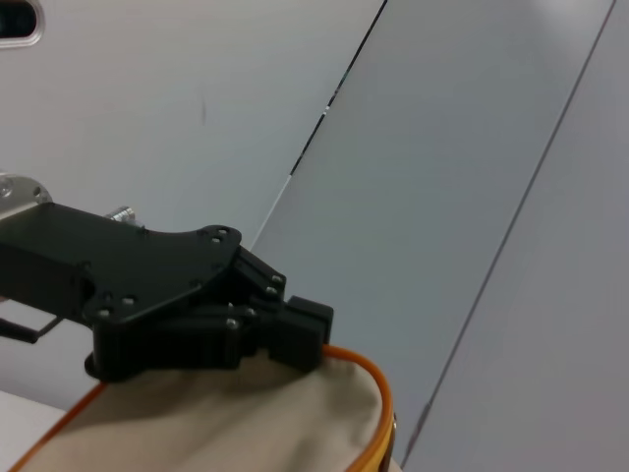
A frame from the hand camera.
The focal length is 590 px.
Which of the point at (559, 133) and the beige cloth near (246, 423) is at the greater distance from the camera? Answer "not visible" if you can't see it.

the point at (559, 133)

What depth would a depth sensor at the camera report for the point at (141, 118)? (Unit: m)

0.793 m

Identify whichever of the point at (476, 349) and the point at (151, 376) lies farther from the camera.

the point at (476, 349)

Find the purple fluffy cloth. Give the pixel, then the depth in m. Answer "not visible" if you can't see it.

not visible

